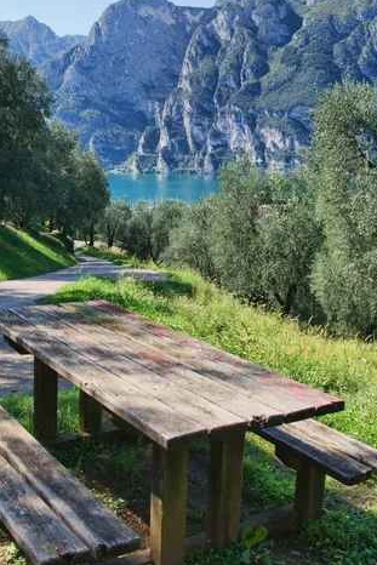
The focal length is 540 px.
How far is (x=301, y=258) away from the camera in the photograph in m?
24.5

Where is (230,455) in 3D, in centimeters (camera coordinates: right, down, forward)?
(24, 97, 305)

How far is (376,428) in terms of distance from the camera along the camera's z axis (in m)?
4.85

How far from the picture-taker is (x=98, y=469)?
13.8 feet

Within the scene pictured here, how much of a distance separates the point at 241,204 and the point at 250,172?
211 cm

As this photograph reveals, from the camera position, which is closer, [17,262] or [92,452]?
[92,452]

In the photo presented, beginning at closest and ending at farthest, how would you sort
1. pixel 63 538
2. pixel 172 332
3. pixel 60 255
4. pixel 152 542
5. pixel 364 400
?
pixel 63 538 → pixel 152 542 → pixel 172 332 → pixel 364 400 → pixel 60 255

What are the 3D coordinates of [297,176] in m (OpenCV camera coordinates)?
(5.27, -5.13, 26.35)

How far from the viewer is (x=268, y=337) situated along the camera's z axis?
8.01m

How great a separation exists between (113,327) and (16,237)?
62.3ft

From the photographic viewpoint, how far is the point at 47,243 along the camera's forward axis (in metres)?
28.2

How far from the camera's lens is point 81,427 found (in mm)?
4695

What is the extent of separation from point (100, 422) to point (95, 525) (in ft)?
7.60

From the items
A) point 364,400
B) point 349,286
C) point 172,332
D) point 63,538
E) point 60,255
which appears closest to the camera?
point 63,538

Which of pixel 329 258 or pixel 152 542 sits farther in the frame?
pixel 329 258

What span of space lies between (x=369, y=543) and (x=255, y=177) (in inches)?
1004

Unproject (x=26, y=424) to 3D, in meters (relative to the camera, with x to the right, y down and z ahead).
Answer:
(-1.41, 1.24, 4.72)

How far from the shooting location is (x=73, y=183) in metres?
35.0

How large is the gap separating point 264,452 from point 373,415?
1172mm

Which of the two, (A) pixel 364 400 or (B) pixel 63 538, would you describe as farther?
(A) pixel 364 400

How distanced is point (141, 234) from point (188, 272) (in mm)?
37136

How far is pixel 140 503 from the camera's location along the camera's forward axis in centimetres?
374

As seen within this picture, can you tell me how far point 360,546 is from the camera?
3.30 metres
